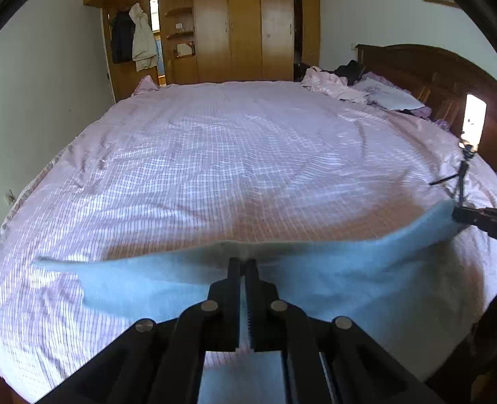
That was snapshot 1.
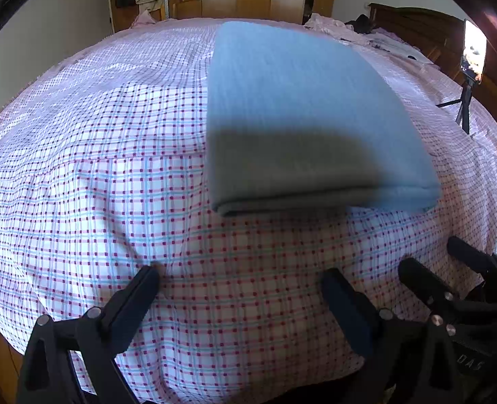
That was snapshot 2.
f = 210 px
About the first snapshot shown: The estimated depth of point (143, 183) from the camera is 15.0 inches.
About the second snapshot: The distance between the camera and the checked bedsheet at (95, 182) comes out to 4.2 inches.
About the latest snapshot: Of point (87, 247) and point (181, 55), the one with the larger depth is point (181, 55).
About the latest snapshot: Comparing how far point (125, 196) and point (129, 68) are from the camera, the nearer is point (125, 196).
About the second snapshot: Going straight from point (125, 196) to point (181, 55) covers 10.4 inches.
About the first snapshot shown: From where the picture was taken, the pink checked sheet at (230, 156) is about 18.1 inches away.
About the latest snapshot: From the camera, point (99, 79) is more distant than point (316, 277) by 4.3 inches.
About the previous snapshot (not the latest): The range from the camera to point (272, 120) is 25.2 inches.
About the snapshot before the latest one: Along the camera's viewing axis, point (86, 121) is 75.9 inches out.
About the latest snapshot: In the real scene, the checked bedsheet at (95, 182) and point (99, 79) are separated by 9.4 inches, point to point.
